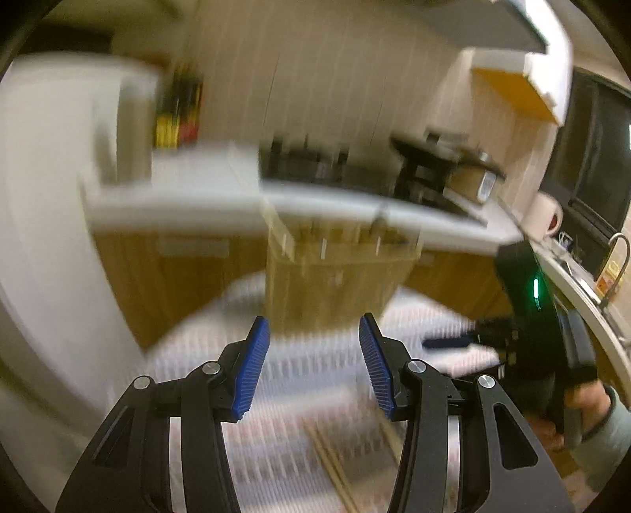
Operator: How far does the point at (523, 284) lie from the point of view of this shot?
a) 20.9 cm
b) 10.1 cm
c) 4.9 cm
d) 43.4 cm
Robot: b) 10.1 cm
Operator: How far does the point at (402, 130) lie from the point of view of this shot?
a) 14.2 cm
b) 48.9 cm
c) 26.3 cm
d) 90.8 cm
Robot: d) 90.8 cm
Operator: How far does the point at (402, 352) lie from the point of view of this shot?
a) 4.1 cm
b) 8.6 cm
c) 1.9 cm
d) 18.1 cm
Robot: b) 8.6 cm
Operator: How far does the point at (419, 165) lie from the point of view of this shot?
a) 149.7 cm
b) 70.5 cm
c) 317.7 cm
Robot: b) 70.5 cm
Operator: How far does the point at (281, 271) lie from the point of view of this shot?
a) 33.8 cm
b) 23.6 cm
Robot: b) 23.6 cm
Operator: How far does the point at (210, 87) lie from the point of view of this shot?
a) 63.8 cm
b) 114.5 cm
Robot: a) 63.8 cm
